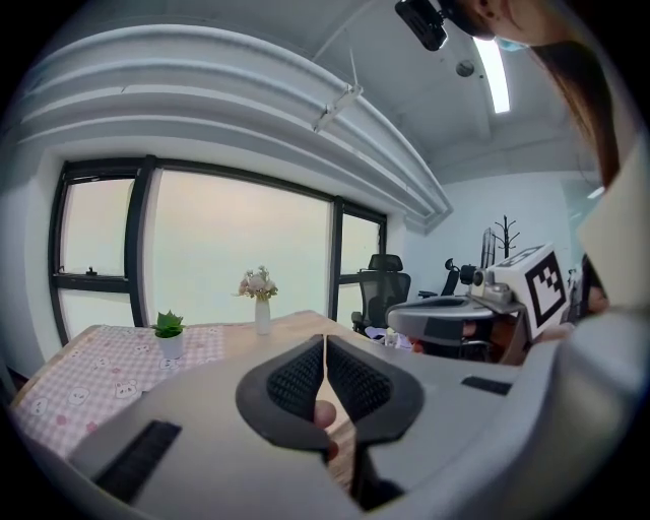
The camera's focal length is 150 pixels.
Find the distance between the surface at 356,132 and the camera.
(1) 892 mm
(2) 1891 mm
(1) 892 mm
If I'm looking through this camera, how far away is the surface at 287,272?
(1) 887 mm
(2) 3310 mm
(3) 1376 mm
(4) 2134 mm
(3) 1376 mm
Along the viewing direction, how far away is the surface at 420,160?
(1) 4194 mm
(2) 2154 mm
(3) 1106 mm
(3) 1106 mm
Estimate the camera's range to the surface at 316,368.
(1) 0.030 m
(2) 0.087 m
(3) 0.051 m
(2) 0.087 m
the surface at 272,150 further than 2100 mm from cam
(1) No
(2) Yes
(1) No
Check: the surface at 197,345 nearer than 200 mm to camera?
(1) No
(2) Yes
(1) No
